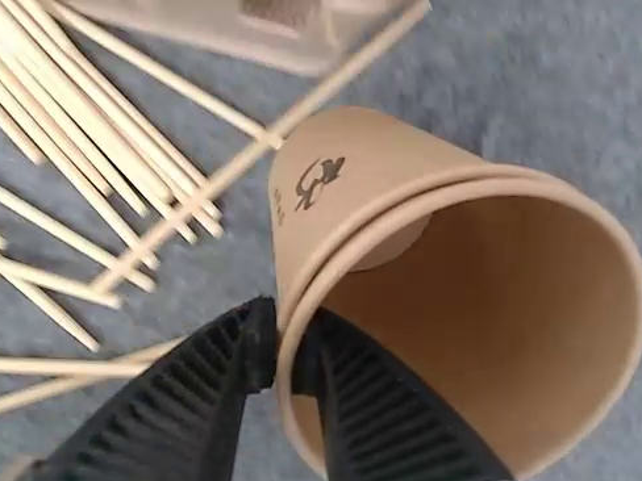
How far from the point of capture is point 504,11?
0.28m

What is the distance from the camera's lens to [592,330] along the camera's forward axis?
14.8 cm

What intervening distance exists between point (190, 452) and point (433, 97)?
22.5cm

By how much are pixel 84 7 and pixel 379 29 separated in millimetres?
126

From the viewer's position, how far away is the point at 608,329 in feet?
0.47

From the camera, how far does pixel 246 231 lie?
268 mm

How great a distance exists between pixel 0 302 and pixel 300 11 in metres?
0.18

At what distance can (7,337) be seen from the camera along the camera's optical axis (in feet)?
0.84

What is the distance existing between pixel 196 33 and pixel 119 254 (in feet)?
0.33

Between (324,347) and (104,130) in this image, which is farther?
(104,130)

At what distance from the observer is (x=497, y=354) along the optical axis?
0.17 m

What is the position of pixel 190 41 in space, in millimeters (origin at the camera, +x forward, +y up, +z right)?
(255, 86, -56)

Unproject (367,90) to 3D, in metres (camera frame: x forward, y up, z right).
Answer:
(0.271, 0.070, 0.022)

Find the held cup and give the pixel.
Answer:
[475,298]

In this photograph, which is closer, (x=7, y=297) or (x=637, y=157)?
(x=7, y=297)

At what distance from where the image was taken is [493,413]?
6.41 inches

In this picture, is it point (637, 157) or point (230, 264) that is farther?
point (637, 157)

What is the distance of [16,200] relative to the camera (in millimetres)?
248
